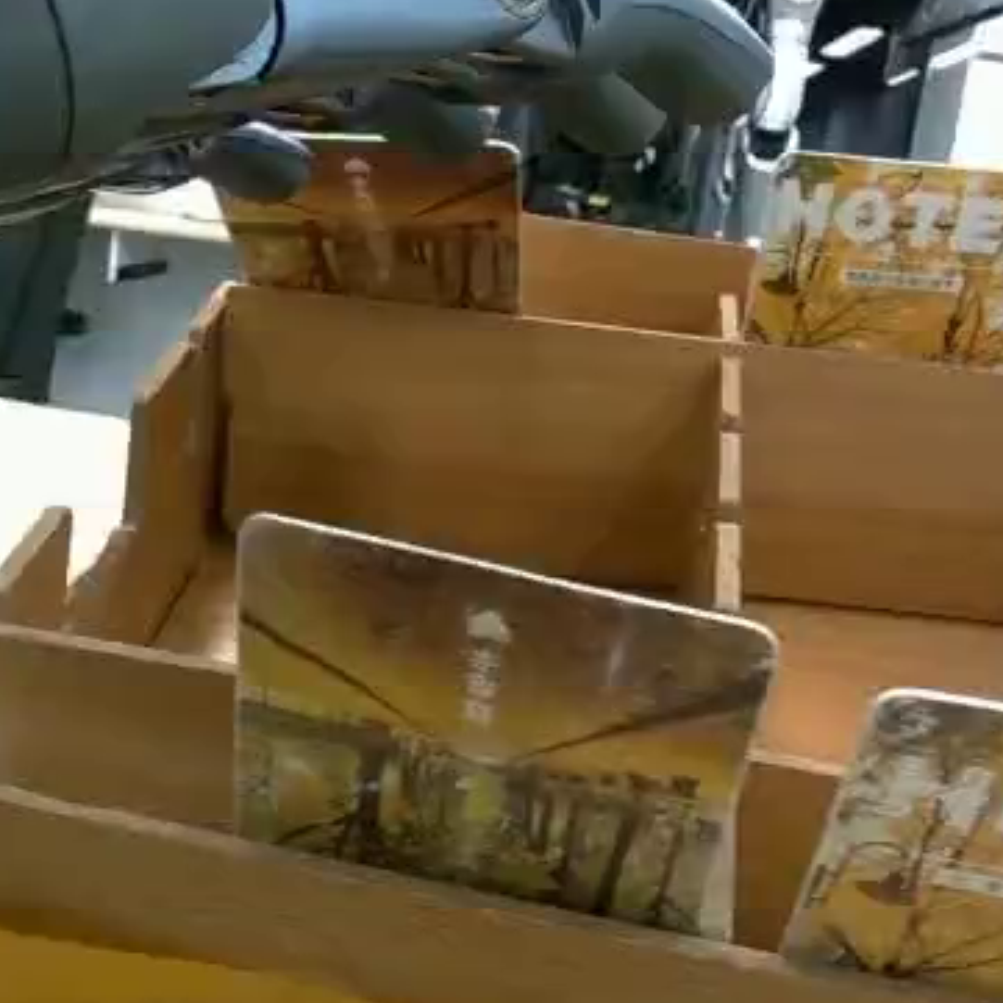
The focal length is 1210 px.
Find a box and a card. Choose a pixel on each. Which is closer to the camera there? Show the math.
Box: pixel (773, 482), depth ≈ 22.2 cm
Card: pixel (495, 712), depth ≈ 11.8 cm
Depths: 11.8 < 22.2
Answer: card
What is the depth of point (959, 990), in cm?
11.9
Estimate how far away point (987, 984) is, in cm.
11.7
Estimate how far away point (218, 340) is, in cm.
22.7
